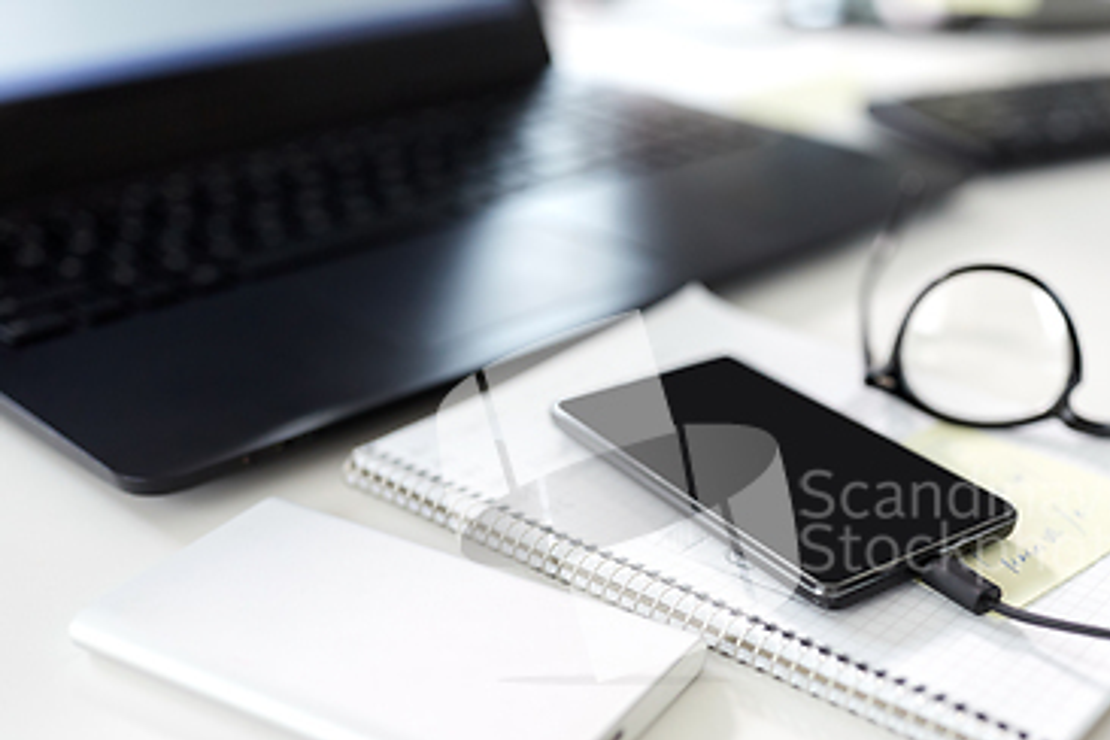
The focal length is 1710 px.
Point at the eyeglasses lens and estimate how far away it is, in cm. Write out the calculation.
Position in the image: (987, 350)
Endpoints: (902, 344), (1072, 353)
Size in pixels = sqrt((1072 - 902)^2 + (353 - 344)^2) = 170 px
Real size: about 5.0 cm
Depth = focal length * real size / size in pixels = 1710 * 5.0 / 170 = 50.3 cm
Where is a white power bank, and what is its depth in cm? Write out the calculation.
Position in the image: (398, 653)
Endpoints: (101, 598), (659, 708)
Size in pixels = sqrt((659 - 101)^2 + (708 - 598)^2) = 569 px
Real size: about 12.8 cm
Depth = focal length * real size / size in pixels = 1710 * 12.8 / 569 = 38.5 cm
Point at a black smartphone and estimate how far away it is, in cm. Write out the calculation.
Position in the image: (783, 480)
Endpoints: (565, 401), (1002, 535)
Size in pixels = sqrt((1002 - 565)^2 + (535 - 401)^2) = 457 px
Real size: about 11.3 cm
Depth = focal length * real size / size in pixels = 1710 * 11.3 / 457 = 42.3 cm
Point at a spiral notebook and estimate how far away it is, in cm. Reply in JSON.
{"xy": [783, 635], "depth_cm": 39.4}
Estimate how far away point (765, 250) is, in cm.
57.5
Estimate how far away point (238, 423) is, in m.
0.451
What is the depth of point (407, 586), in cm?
40.2
